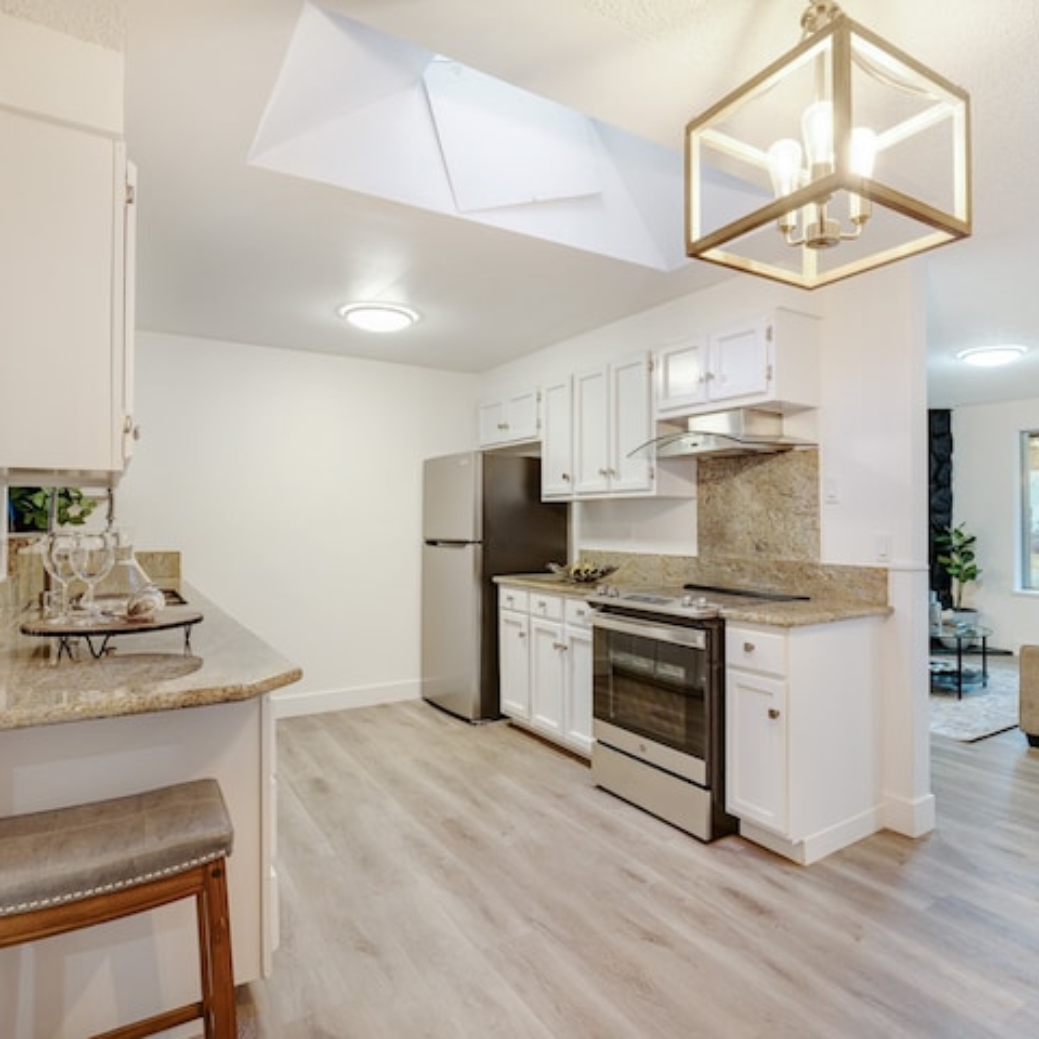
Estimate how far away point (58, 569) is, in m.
2.242
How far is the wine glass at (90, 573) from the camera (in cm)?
215.6
